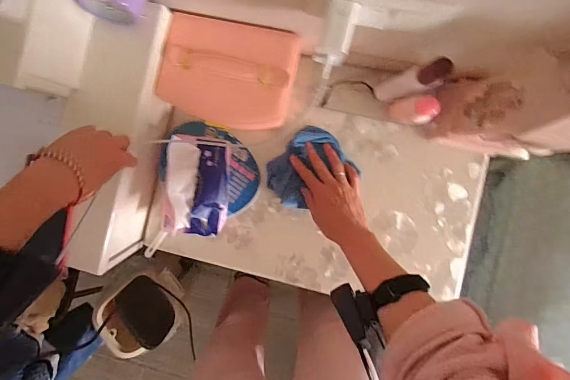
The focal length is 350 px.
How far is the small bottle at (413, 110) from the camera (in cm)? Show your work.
Edges: (387, 115), (440, 106)
True span ≈ 8.2 cm
Apparent span = √((440 − 387)² + (115 − 106)²) = 54 px
Depth = focal length × true span / apparent span = 350 × 8.2 / 54 = 53.1 cm
